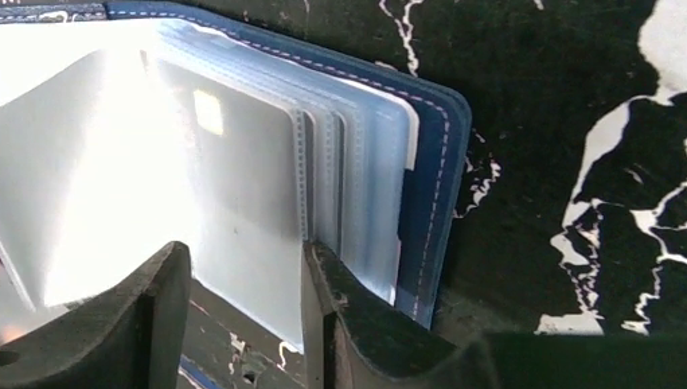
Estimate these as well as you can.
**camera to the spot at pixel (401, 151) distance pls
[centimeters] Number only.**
12.4

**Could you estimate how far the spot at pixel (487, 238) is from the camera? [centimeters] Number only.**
13.3

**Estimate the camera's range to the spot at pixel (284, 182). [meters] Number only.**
0.143

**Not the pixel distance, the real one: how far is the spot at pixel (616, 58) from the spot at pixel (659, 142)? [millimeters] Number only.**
16

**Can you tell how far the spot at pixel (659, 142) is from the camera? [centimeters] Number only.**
10.0

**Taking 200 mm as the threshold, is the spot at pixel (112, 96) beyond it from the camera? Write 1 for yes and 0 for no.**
0

